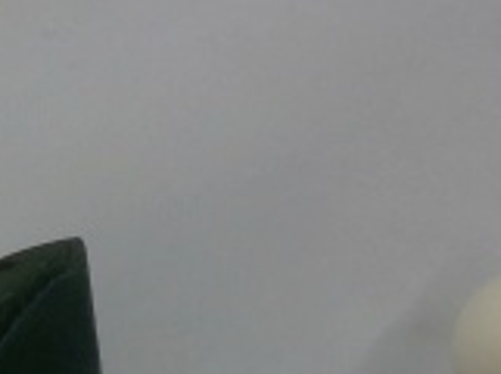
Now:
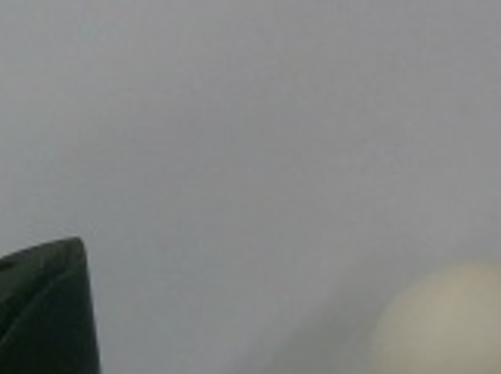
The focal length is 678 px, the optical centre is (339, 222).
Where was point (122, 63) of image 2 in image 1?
[232, 123]
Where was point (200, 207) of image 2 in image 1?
[304, 236]
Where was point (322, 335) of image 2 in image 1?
[409, 336]
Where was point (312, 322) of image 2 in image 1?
[401, 326]
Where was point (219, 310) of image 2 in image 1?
[325, 317]
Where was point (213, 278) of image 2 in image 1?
[318, 293]
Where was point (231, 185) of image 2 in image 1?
[328, 219]
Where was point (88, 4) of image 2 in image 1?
[201, 76]
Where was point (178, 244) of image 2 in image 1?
[289, 266]
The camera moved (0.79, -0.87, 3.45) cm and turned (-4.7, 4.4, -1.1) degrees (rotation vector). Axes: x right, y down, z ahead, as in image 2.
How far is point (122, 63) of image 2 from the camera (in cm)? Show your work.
Same point in image 1: (232, 123)
Lens distortion: small
Without the rotation = (232, 123) rotated by (4.7, -4.4, 1.1) degrees = (178, 61)
Disparity in x = 178 − 122 = 56 px
Pixels from centre = 178 − 339 = -161 px
Depth = (focal length × move right − pixels from centre × move ahead) / disparity = (678 × 0.79 − (-161) × 3.45) / 56 = (535.62 − (-555.45)) / 56 = 1091.07 / 56 = 19.5 cm
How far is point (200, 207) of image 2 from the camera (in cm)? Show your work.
Same point in image 1: (304, 236)
Lens distortion: small
Without the rotation = (304, 236) rotated by (4.7, -4.4, 1.1) degrees = (252, 179)
Disparity in x = 252 − 200 = 52 px
Pixels from centre = 252 − 339 = -87 px
Depth = (focal length × move right − pixels from centre × move ahead) / disparity = (678 × 0.79 − (-87) × 3.45) / 52 = (535.62 − (-300.15)) / 52 = 835.77 / 52 = 16.1 cm
